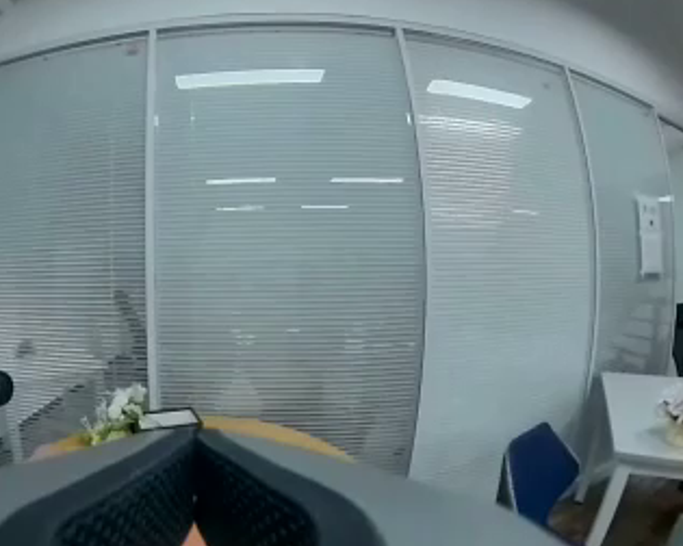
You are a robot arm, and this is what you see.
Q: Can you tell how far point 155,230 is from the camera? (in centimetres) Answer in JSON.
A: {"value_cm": 111.7}
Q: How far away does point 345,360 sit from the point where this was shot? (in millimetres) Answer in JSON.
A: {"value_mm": 1359}
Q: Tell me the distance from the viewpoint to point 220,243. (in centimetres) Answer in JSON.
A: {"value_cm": 120.0}
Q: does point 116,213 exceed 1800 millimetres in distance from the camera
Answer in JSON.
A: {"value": false}
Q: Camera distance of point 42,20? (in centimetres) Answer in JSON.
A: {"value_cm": 90.9}
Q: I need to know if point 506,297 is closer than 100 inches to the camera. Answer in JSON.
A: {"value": true}
